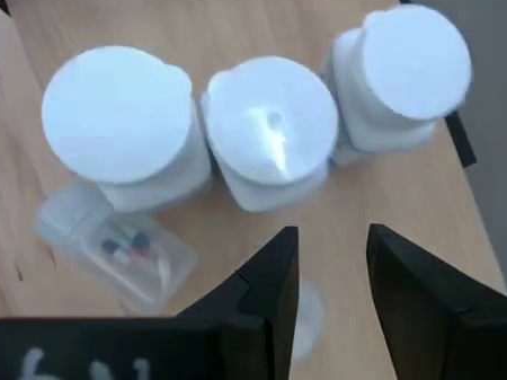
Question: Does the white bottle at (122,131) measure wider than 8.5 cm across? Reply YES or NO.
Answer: NO

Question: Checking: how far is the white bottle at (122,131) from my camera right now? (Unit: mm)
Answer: Approximately 98 mm

